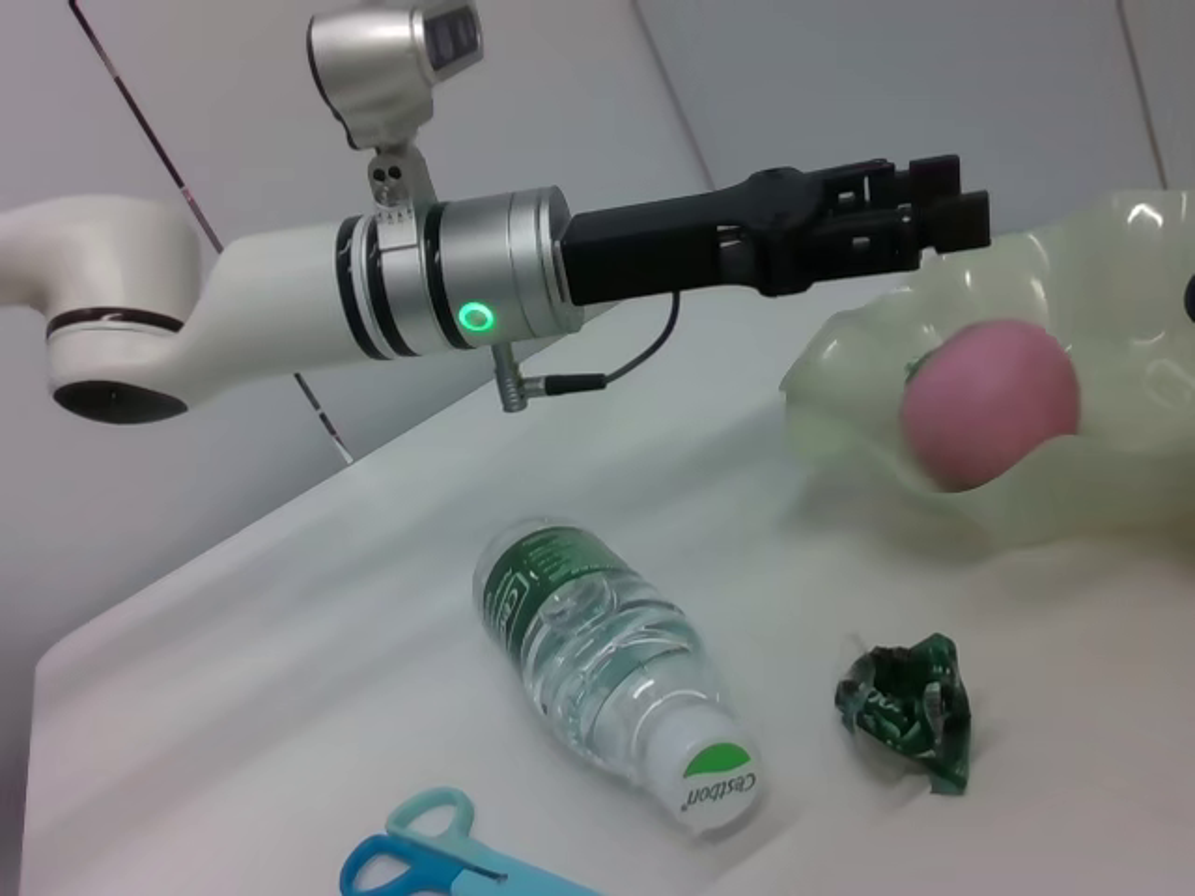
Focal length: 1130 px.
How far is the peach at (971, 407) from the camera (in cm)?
41.2
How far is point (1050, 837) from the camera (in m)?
0.298
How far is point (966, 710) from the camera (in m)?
0.330
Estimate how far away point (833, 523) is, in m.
0.476
